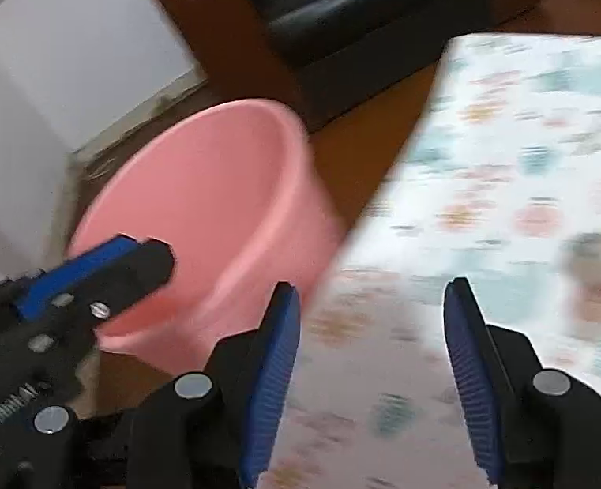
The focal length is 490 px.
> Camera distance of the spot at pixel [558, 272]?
About 0.216 meters.
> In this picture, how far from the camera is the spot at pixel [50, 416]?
About 0.077 meters.
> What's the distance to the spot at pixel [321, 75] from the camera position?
About 1.126 meters.
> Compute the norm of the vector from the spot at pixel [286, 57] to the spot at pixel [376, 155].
About 0.310 meters.
